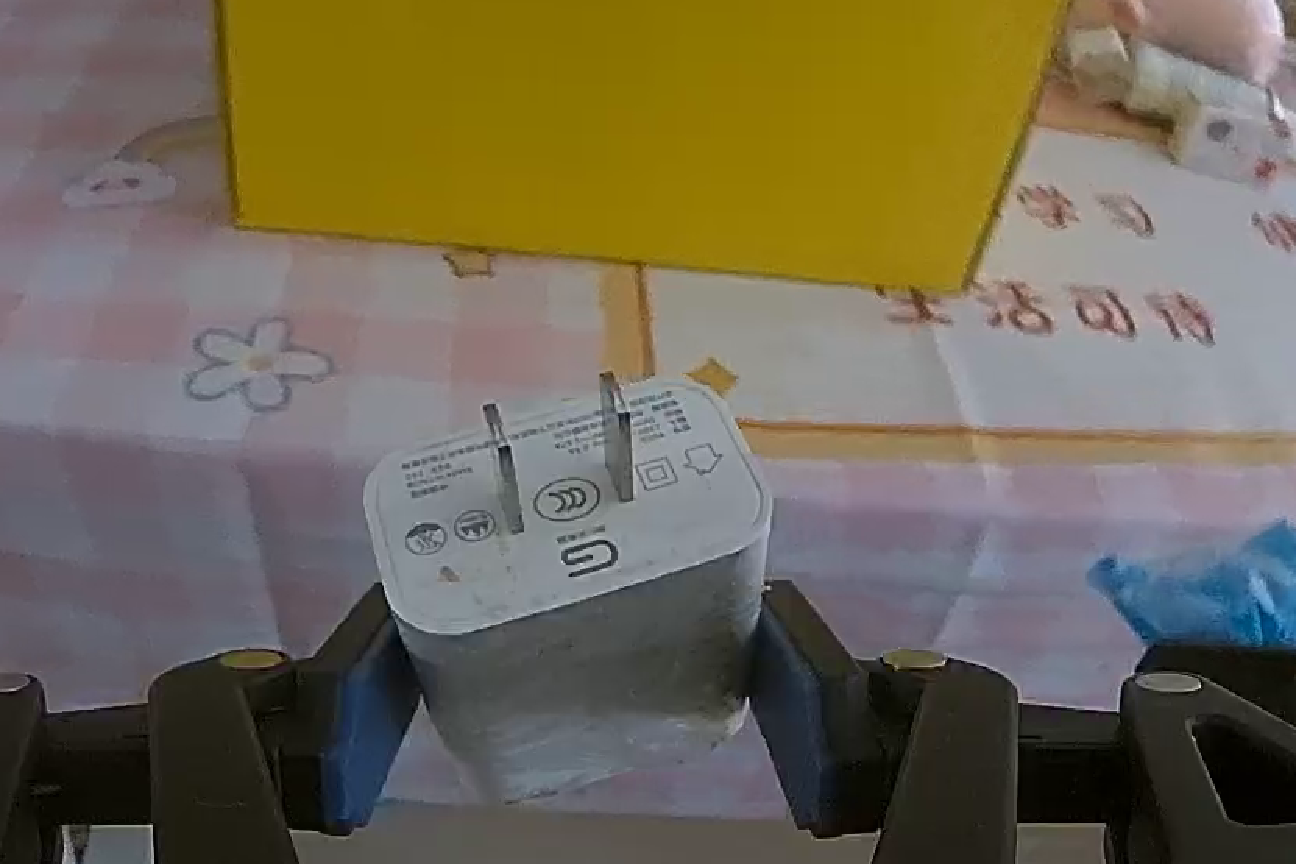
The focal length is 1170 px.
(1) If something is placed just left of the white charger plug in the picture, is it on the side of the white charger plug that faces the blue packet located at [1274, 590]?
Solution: no
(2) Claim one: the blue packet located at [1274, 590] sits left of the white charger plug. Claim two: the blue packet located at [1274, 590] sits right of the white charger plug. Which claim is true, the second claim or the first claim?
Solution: the second claim
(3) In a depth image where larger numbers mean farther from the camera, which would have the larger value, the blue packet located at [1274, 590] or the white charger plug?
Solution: the blue packet
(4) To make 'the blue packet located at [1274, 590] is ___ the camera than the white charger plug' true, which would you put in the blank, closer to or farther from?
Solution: farther from
